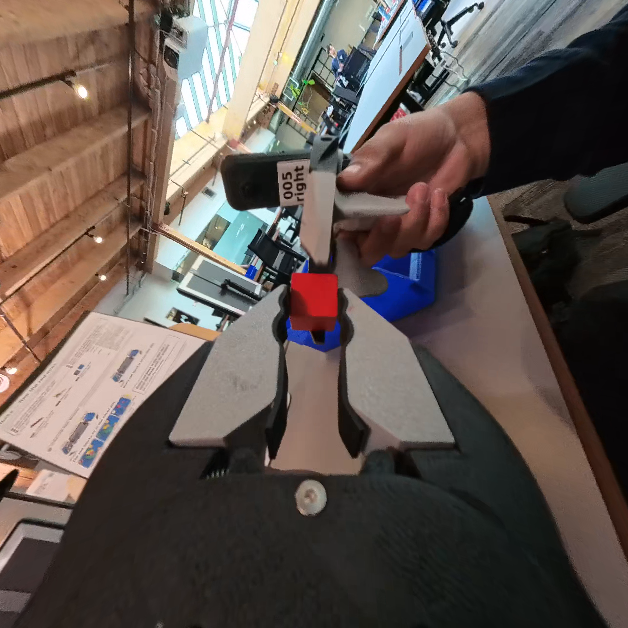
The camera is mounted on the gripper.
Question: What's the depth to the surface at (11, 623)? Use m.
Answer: ~0.539 m

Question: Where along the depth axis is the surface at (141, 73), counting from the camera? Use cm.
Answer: ~375.6 cm

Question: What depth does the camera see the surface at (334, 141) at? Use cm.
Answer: ~16.3 cm

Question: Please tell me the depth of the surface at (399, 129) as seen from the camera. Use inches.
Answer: ~7.3 in

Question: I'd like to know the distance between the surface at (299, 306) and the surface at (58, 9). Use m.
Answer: ~4.099 m

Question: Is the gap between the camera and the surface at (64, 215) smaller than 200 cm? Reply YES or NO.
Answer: NO

